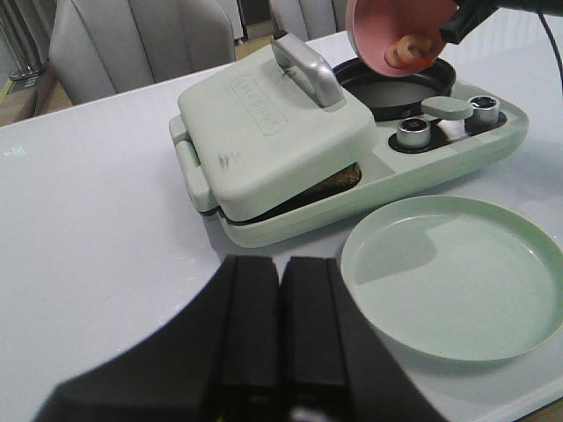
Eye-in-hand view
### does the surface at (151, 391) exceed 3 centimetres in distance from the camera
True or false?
True.

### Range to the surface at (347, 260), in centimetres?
39.8 centimetres.

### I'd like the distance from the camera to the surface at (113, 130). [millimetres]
733 millimetres.

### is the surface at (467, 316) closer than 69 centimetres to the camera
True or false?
True.

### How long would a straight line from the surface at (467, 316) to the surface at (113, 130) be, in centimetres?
Around 61.5 centimetres.

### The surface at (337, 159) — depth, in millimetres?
388 millimetres, roughly.

